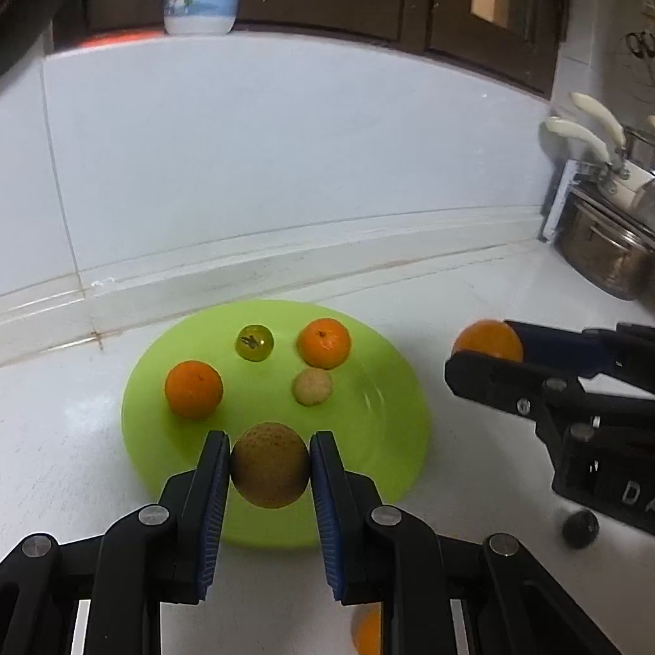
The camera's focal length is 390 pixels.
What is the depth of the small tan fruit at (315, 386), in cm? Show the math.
Physical size ≈ 2.9 cm
Edge pixels: (292, 386), (332, 386)
Size in the image = 332 − 292 = 40 px
Distance = focal length × physical size / size in the image = 390 × 2.9 / 40 = 28.3 cm
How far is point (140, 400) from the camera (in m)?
0.264
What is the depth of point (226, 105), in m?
0.268
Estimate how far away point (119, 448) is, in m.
0.255
